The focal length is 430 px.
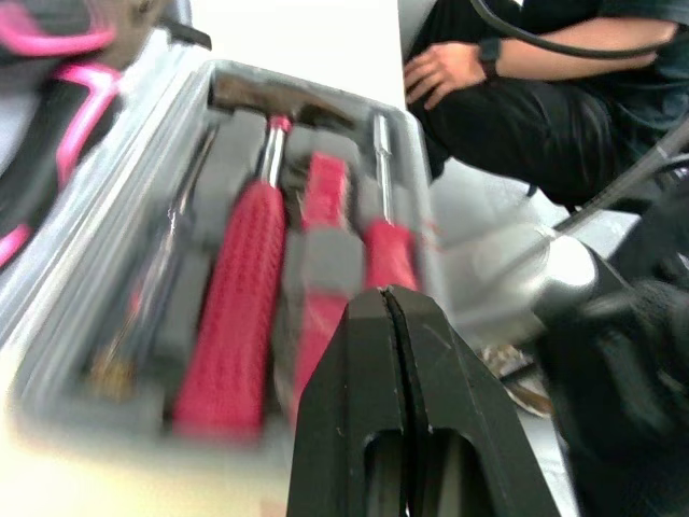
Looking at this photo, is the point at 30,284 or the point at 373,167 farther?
the point at 373,167

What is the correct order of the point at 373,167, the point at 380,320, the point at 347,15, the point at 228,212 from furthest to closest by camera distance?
the point at 347,15 → the point at 373,167 → the point at 228,212 → the point at 380,320

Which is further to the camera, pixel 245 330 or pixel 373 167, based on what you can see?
pixel 373 167

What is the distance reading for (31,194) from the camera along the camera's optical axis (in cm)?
13.1

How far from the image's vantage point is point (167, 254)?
0.144 metres

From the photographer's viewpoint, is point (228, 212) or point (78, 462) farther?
point (228, 212)

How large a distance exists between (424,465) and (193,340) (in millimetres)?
93

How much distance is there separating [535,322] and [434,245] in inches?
6.32

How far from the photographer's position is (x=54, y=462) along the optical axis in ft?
0.337

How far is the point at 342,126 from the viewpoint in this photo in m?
0.222

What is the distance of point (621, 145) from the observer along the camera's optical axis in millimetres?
793

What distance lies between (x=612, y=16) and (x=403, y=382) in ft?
2.935

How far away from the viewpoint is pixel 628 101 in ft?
2.515

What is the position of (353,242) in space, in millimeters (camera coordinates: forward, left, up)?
(164, -3, 6)

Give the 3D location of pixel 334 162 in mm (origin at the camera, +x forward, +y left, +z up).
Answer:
(194, 6, 44)

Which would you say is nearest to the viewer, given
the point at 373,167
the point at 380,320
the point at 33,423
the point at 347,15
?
the point at 380,320

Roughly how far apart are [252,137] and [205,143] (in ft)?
0.069

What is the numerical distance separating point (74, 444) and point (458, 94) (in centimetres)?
81.6

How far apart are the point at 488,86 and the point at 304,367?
0.788 m

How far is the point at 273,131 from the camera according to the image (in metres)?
0.197

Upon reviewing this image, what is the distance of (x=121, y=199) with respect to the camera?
0.145 m

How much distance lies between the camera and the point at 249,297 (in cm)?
13.8

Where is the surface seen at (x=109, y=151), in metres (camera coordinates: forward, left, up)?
(0.155, 0.088, 0.040)
